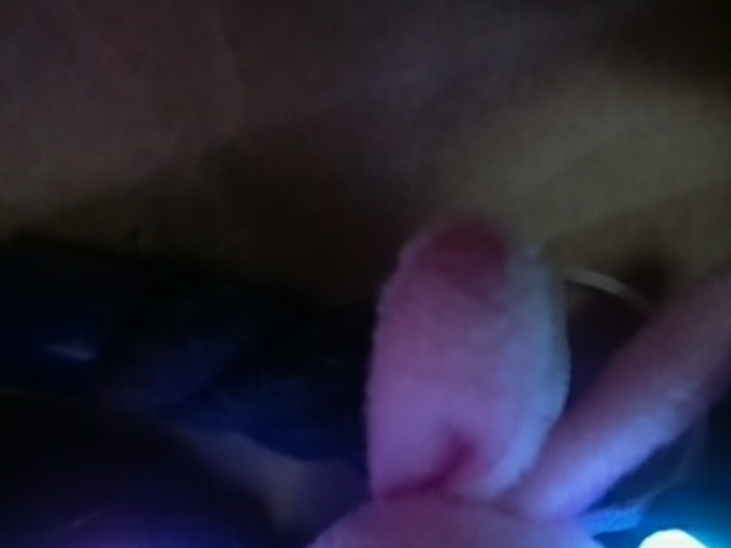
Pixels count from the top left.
**Question:** dist the point at (702, 189) to the point at (441, 55) in m? Return JSON.
**Answer:** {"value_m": 0.032}

**Question:** Estimate how far from the lens the point at (559, 227) is. (in m) Return JSON.
**Answer:** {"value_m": 0.061}

**Question:** What's the 3D distance the point at (559, 227) to the point at (272, 360) in m? Return JSON.
**Answer:** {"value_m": 0.032}

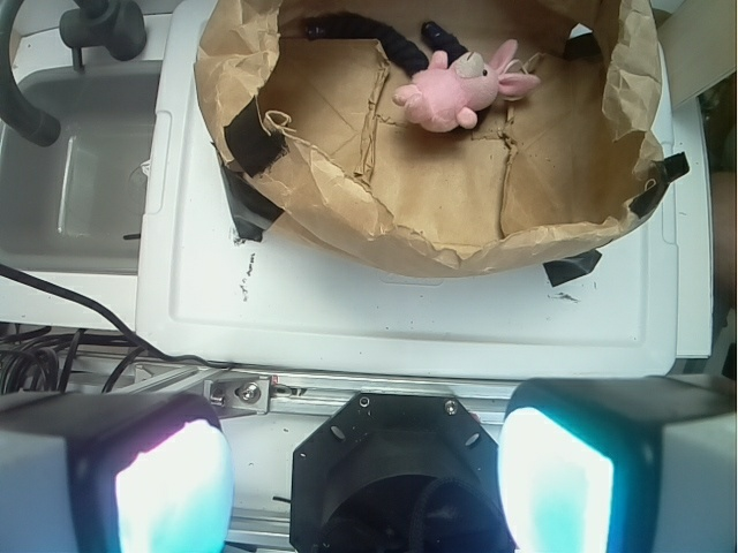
**Question:** dist the point at (165, 82) to the point at (118, 195) in m? Return JSON.
**Answer:** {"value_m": 0.135}

**Question:** Estimate how far from the lens the point at (128, 182) is. (in m) Return JSON.
**Answer:** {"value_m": 0.366}

**Question:** What's the 3D distance the point at (322, 326) to the point at (616, 323) in m? Return JSON.
**Answer:** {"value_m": 0.220}

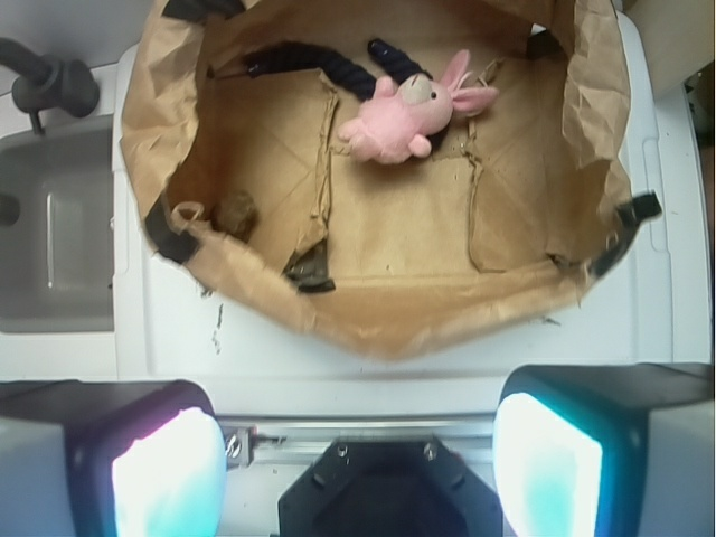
**Question:** dist the point at (636, 273) to the point at (442, 427) in m? Return JSON.
**Answer:** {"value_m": 0.174}

**Question:** Estimate how far from the lens the point at (110, 106) is. (in m) Return JSON.
**Answer:** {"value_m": 0.302}

**Question:** What's the 3D distance the point at (58, 63) to the point at (110, 106) in m? Return JSON.
**Answer:** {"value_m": 0.050}

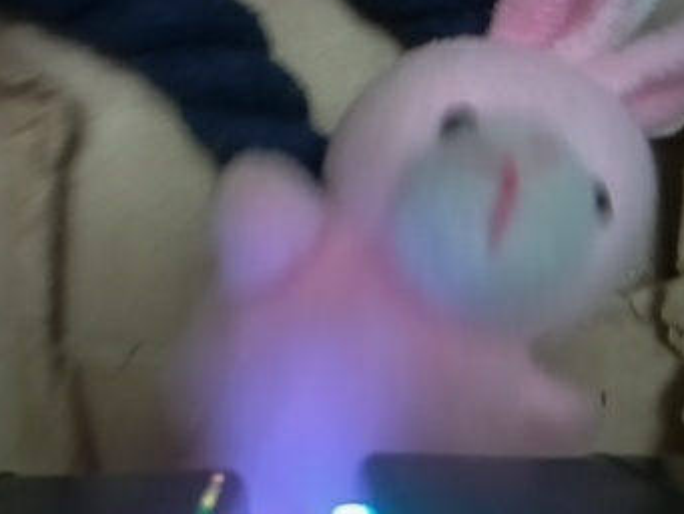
**Question:** dist the point at (87, 360) to the point at (273, 63) in m? Return JSON.
**Answer:** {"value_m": 0.053}

**Question:** Estimate how far from the lens the point at (59, 175) is. (in m) Return JSON.
**Answer:** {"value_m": 0.094}

**Question:** What's the 3D distance the point at (167, 169) to the point at (55, 332) in m? Return JSON.
**Answer:** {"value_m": 0.030}

